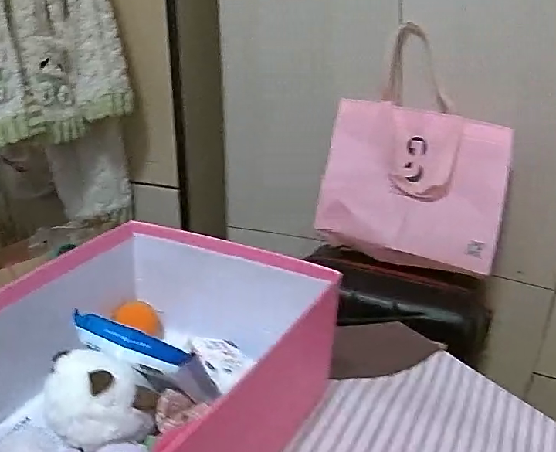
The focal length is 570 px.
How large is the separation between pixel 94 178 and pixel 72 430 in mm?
1077

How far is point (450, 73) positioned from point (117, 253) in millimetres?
738

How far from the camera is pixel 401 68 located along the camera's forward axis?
3.349ft

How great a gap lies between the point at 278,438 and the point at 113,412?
0.383 ft

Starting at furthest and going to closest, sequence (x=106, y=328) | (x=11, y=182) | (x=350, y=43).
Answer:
(x=11, y=182) > (x=350, y=43) > (x=106, y=328)

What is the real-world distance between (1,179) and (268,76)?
0.892m

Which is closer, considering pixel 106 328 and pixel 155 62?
pixel 106 328

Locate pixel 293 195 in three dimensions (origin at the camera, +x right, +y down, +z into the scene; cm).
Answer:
(3.3, -6.2, 117.5)

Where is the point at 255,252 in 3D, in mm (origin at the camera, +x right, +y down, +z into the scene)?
(-18, 21, 463)

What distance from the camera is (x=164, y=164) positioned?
4.553 ft

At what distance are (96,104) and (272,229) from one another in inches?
18.23

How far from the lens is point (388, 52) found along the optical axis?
40.17 inches

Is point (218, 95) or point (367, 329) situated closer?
point (367, 329)

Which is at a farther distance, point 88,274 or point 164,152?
point 164,152

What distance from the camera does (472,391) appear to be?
0.488 metres

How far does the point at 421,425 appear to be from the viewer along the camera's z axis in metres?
0.438

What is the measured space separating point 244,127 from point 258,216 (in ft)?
0.622

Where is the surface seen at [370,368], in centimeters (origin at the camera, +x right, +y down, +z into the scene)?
(8.8, 12.9, 52.5)

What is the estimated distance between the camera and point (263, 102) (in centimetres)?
113.4

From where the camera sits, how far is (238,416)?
31.1 centimetres

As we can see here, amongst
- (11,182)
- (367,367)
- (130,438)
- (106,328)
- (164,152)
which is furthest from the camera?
(11,182)

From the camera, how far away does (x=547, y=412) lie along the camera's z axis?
112.5 centimetres

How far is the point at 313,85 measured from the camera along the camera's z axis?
1.089 meters
